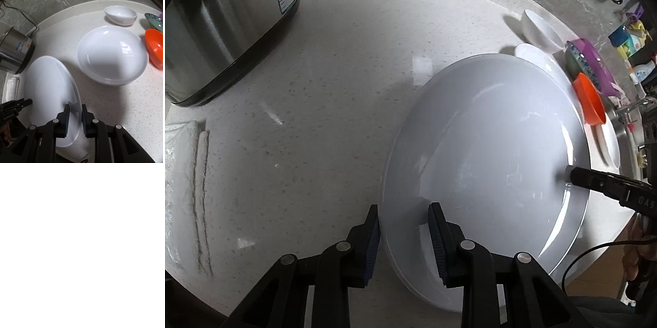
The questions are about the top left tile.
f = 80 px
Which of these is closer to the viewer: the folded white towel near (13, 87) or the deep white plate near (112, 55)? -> That would be the deep white plate.
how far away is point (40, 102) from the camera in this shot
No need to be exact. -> The camera is 180 mm from point (40, 102).
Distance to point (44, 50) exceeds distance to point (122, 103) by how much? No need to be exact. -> About 154 mm further away.
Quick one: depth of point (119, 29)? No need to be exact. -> It's about 173 mm away.
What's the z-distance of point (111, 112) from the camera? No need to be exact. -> Its depth is about 137 mm.
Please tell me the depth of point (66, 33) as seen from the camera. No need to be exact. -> It's roughly 264 mm from the lens.
